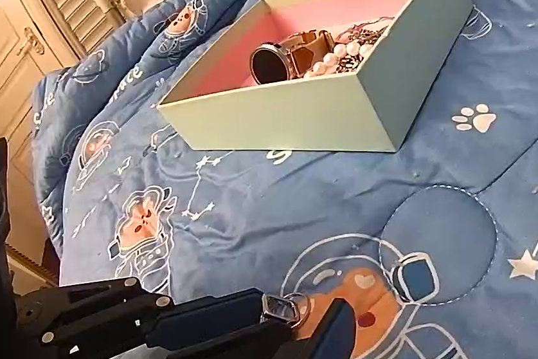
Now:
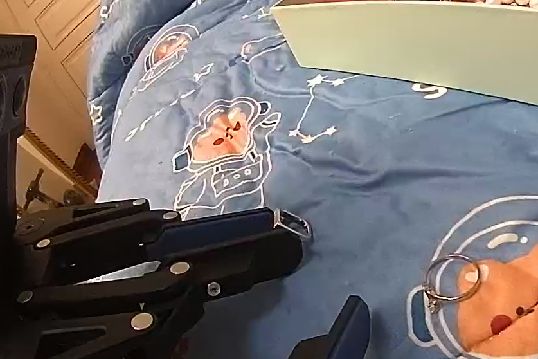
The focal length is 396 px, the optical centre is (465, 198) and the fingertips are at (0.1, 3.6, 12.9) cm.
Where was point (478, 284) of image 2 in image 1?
[308, 315]
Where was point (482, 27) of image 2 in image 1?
[296, 99]
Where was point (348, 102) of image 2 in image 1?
[222, 178]
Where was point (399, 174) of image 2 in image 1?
[252, 235]
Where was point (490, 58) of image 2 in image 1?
[307, 122]
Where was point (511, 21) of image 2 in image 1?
[311, 90]
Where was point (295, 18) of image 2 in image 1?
[173, 113]
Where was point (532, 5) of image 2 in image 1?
[360, 55]
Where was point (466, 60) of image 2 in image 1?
[293, 127]
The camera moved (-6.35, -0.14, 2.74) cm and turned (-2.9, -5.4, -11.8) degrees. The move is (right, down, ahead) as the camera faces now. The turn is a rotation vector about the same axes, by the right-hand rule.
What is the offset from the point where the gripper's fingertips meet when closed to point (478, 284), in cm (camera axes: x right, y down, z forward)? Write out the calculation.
Same point in image 1: (308, 315)
Lens distortion: too large to triangulate
Depth by eye ≈ 13.0 cm
Right of the camera = (x - centre x) * depth / focal length = (478 - 465) * 13.0 / 396 = 0.4 cm
Down from the camera = (y - centre y) * depth / focal length = (284 - 198) * 13.0 / 396 = 2.8 cm
From the fingertips = (right, down, depth) - fingertips = (0.4, 2.8, 13.0) - (0.1, 3.6, 12.9) = (0.3, -0.8, 0.1) cm
Between the fingers? yes
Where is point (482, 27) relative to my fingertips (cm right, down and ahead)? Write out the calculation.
Same point in image 1: (296, 99)
Lens distortion: too large to triangulate
Depth by eye ≈ 15.3 cm
Right of the camera ≈ 0.7 cm
Down from the camera ≈ -7.0 cm
From the fingertips = (right, down, depth) - fingertips = (0.7, -7.0, 15.3) - (0.1, 3.6, 12.9) = (0.6, -10.6, 2.4) cm
Between the fingers? no
